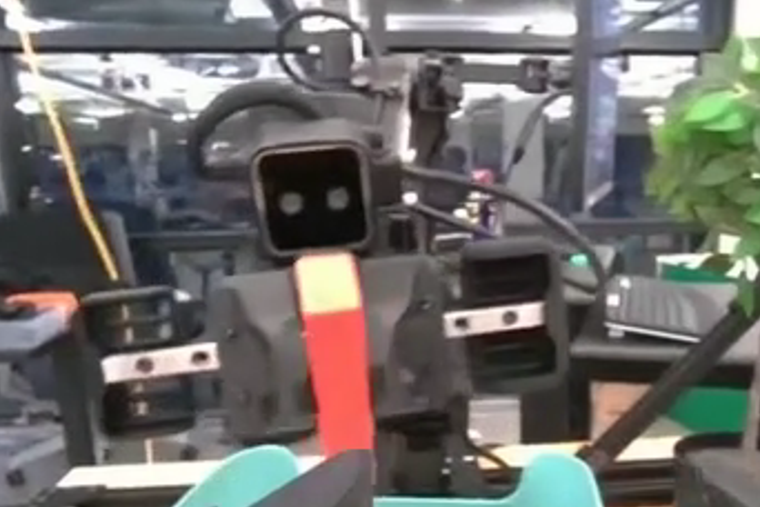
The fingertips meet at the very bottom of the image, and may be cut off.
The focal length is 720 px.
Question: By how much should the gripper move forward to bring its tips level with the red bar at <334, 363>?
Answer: ~9.2 cm.

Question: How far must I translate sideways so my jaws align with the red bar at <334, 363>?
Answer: Left by 4.5 cm.

